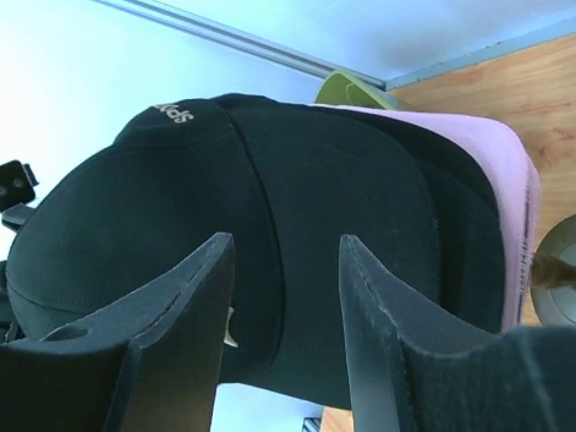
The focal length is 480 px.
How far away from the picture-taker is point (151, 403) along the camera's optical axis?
74mm

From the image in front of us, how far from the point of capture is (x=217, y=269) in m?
0.123

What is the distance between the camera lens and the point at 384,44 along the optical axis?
828 millimetres

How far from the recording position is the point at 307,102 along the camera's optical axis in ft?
3.274

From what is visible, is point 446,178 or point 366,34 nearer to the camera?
point 446,178

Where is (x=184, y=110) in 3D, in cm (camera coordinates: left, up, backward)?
(5.9, 6.0, -27.1)

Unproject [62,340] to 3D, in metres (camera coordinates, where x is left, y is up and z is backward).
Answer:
(0.033, -0.018, -0.072)

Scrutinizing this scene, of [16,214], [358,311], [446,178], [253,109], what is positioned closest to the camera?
[358,311]

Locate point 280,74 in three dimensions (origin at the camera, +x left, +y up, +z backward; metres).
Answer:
(0.015, 0.294, -0.970)

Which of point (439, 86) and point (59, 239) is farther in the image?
point (439, 86)

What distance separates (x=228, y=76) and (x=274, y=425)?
0.721 m

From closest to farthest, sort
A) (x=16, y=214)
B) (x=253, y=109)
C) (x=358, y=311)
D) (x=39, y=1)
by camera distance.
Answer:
(x=358, y=311)
(x=253, y=109)
(x=16, y=214)
(x=39, y=1)

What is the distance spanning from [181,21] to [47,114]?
0.289 m

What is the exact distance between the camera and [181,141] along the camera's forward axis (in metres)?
0.249

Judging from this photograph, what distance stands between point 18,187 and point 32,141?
0.422 m

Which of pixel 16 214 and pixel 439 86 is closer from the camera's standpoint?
pixel 16 214

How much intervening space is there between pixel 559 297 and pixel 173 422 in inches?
20.99

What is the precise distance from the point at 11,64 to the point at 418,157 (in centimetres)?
80.1

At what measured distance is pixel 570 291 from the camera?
0.501 meters

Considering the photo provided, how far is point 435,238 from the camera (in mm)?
200

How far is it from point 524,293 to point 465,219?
0.042 m

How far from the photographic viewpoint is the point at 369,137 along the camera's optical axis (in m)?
0.223

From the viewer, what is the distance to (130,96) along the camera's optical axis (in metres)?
0.861
